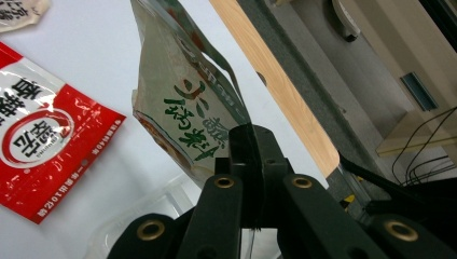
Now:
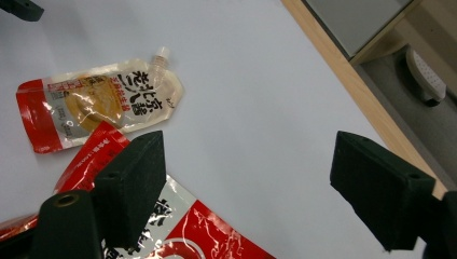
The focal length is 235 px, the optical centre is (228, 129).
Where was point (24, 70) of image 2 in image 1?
out of view
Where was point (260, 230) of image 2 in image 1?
[121, 104]
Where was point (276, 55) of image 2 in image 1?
out of view
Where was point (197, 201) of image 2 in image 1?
[66, 84]
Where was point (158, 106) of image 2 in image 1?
[24, 13]
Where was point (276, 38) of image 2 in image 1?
out of view
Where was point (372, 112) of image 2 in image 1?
[240, 27]
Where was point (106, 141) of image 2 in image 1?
out of view
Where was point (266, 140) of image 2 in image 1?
[131, 44]
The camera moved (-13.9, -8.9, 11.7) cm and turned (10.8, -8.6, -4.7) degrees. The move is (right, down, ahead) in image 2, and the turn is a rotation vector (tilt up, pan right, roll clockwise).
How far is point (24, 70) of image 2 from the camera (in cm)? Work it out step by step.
In image 1: out of view, so can't triangulate
Depth ≈ 25.4 cm
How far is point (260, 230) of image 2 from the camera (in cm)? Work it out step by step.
In image 1: (121, 104)
Lens distortion: small
Without the rotation = (121, 104) rotated by (-10.8, 8.6, 4.7) degrees = (162, 142)
Shift in x = 162 − 260 = -98 px
Pixels from centre = 162 − 228 = -66 px
Depth = (focal length × move right − pixels from centre × move ahead) / shift = (235 × (-13.9) − (-66) × 11.7) / (-98) = (-3266.5 − (-772.2)) / (-98) = -2494.3 / (-98) = 25.5 cm
